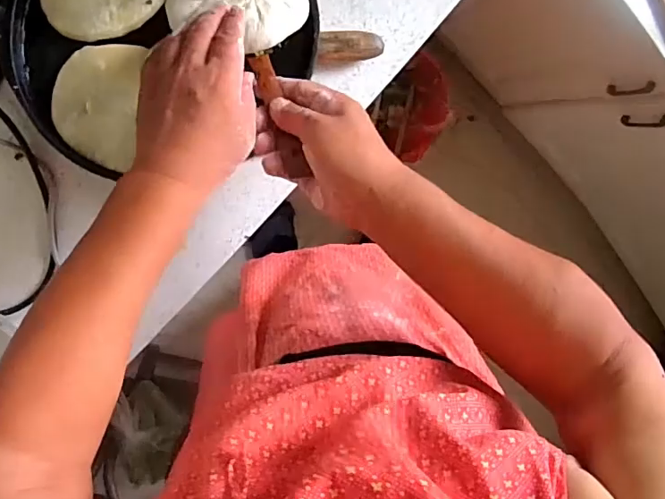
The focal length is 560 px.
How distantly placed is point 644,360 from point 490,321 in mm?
122

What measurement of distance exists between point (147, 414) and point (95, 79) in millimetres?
902

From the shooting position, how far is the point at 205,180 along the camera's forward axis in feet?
1.237

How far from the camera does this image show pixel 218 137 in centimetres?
37.5

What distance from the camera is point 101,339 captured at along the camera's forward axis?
0.329 metres

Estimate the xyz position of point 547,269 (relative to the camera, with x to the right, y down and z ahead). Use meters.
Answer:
(0.154, 0.016, 0.374)

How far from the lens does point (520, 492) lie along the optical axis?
0.826 ft

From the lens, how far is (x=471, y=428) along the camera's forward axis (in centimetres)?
35.0

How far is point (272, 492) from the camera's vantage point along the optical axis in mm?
285

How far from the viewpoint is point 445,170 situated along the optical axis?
1.602 meters

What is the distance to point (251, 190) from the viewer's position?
56.7 cm

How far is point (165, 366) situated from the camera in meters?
1.387

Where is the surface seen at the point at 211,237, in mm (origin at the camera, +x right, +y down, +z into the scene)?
(-125, -12, 565)

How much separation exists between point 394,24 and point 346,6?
2.19 inches

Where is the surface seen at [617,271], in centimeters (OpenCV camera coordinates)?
(86.3, 8.0, 149.8)
